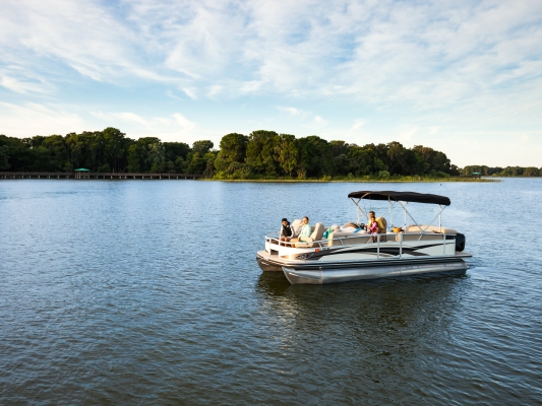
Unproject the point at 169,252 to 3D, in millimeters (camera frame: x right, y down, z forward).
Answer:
(-5966, 2904, 24992)

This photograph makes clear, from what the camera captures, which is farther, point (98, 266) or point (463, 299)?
point (98, 266)

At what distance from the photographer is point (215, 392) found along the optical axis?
9.41 meters

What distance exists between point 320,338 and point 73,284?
11077 mm

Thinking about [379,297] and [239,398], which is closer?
[239,398]

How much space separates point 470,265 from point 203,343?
16.6 m

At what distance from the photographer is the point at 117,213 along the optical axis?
46.8 m

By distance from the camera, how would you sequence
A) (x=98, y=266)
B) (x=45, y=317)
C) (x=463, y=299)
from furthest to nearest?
1. (x=98, y=266)
2. (x=463, y=299)
3. (x=45, y=317)

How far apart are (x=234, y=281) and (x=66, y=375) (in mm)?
9314

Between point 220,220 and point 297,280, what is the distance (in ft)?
77.4

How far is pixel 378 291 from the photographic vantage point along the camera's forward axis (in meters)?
17.4

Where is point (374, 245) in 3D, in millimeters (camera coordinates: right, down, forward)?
(4518, 1846, 18567)

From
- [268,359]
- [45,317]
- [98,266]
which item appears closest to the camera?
[268,359]

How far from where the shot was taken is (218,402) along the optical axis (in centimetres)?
904

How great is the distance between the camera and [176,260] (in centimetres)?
2279

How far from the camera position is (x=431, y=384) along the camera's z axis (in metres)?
9.95

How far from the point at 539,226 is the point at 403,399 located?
1431 inches

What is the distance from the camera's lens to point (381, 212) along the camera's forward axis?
184ft

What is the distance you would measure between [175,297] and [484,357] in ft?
34.2

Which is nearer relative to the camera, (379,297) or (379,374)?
(379,374)

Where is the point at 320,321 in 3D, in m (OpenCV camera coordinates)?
(1.64, 3.90, 13.99)

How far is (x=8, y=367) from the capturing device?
10.4 m

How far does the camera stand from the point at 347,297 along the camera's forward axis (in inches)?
648
